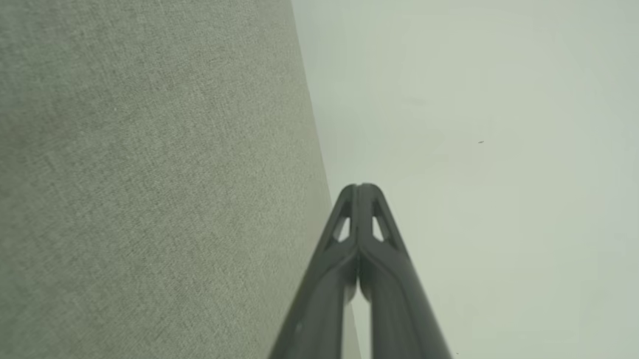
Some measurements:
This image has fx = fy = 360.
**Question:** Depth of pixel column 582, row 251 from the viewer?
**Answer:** Around 628 millimeters.

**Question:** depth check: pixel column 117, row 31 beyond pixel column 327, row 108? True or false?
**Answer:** false

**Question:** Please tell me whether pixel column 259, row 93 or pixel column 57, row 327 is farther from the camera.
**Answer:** Pixel column 259, row 93 is deeper.

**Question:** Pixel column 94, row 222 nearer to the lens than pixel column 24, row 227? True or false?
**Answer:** false

